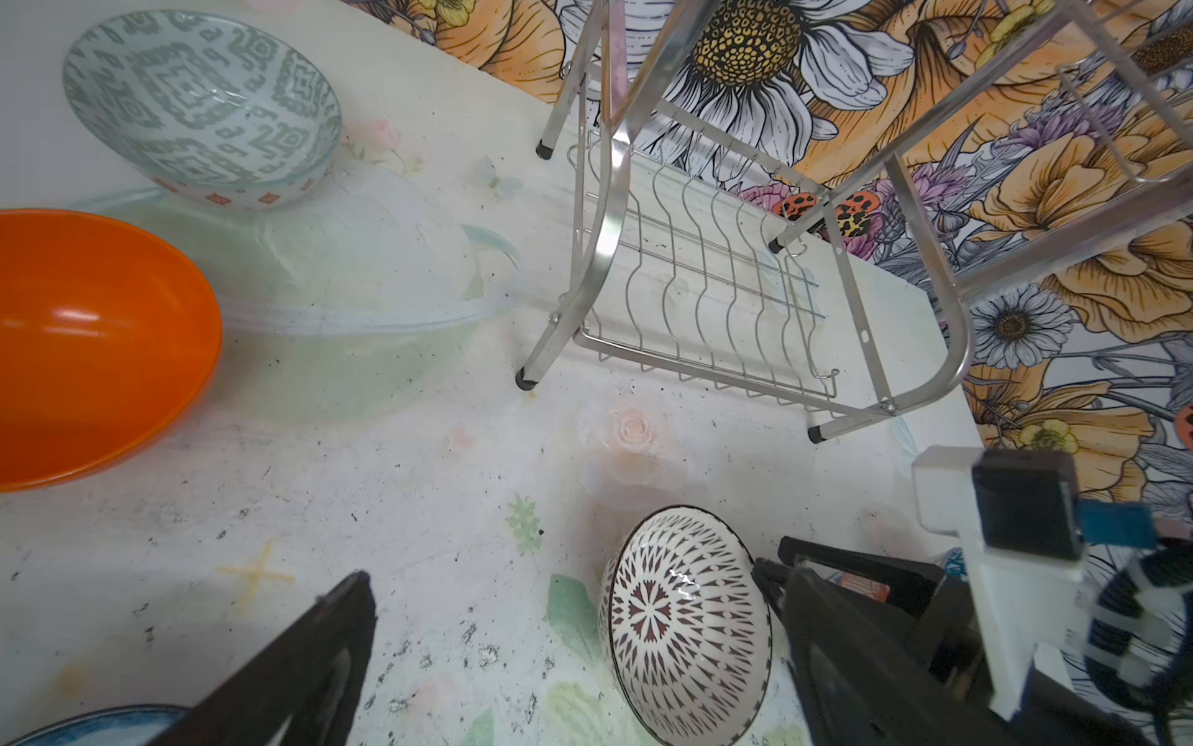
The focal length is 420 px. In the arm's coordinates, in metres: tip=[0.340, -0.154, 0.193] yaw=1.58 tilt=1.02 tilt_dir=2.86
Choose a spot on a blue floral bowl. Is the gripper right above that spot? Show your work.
Blue floral bowl: pixel (196, 94)
Where the gripper would land: (441, 599)
Gap right in the picture: about -0.193 m
Gap up in the picture: about 0.262 m
Picture right, in the arm's axes = (cos(yaw), sin(yaw)) = (cos(1.58), sin(1.58)) = (-0.009, 1.000)
Picture up, in the arm's axes = (-sin(yaw), cos(yaw)) = (-1.000, -0.009)
Move = gap right * picture right + gap up * picture up = -0.193 * (-0.009, 1.000) + 0.262 * (-1.000, -0.009) = (-0.260, -0.195) m
New position = tip + move = (0.340, -0.154) + (-0.260, -0.195) = (0.080, -0.349) m
Distance to move = sqrt((-0.260)^2 + (-0.195)^2) = 0.325 m
Lined up (within 0.02 m)? 0.325 >= 0.02, so no
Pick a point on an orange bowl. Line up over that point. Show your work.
Orange bowl: pixel (109, 309)
Where the gripper would land: (441, 599)
Gap right in the picture: about -0.177 m
Gap up in the picture: about 0.116 m
Picture right, in the arm's axes = (cos(yaw), sin(yaw)) = (cos(1.58), sin(1.58)) = (-0.009, 1.000)
Picture up, in the arm's axes = (-sin(yaw), cos(yaw)) = (-1.000, -0.009)
Move = gap right * picture right + gap up * picture up = -0.177 * (-0.009, 1.000) + 0.116 * (-1.000, -0.009) = (-0.114, -0.178) m
New position = tip + move = (0.340, -0.154) + (-0.114, -0.178) = (0.226, -0.332) m
Distance to move = sqrt((-0.114)^2 + (-0.178)^2) = 0.211 m
Lined up already (within 0.02 m)? 0.211 >= 0.02, so no
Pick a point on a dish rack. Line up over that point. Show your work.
Dish rack: pixel (714, 306)
Where the gripper would land: (441, 599)
Gap right in the picture: about 0.239 m
Gap up in the picture: about 0.250 m
Picture right, in the arm's axes = (cos(yaw), sin(yaw)) = (cos(1.58), sin(1.58)) = (-0.009, 1.000)
Picture up, in the arm's axes = (-sin(yaw), cos(yaw)) = (-1.000, -0.009)
Move = gap right * picture right + gap up * picture up = 0.239 * (-0.009, 1.000) + 0.250 * (-1.000, -0.009) = (-0.252, 0.237) m
New position = tip + move = (0.340, -0.154) + (-0.252, 0.237) = (0.088, 0.083) m
Distance to move = sqrt((-0.252)^2 + 0.237^2) = 0.346 m
Lined up already (within 0.02 m)? 0.346 >= 0.02, so no
